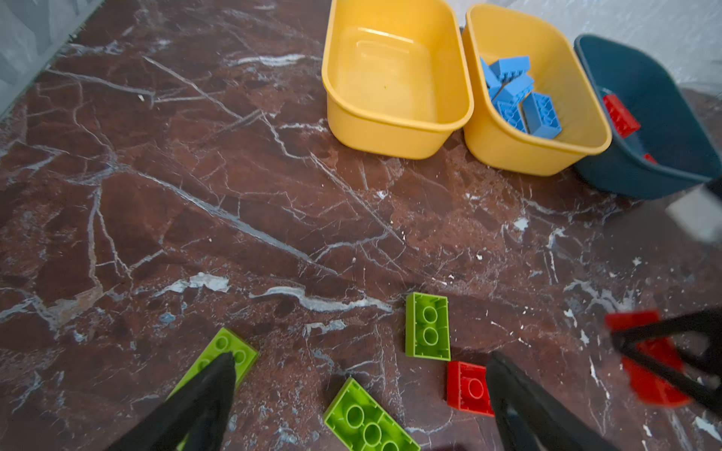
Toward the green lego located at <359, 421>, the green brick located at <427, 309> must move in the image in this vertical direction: down.
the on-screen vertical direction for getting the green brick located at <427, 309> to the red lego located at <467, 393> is down
